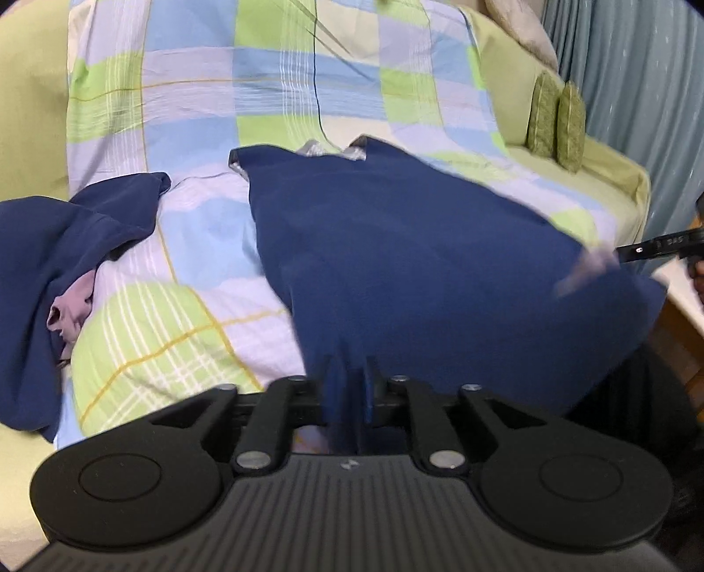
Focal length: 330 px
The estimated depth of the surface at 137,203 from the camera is 0.320m.
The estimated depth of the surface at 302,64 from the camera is 0.543m.
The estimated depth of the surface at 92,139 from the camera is 0.355m.
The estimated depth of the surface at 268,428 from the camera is 0.071m.
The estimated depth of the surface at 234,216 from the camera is 0.335m.
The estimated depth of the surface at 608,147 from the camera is 1.128m.
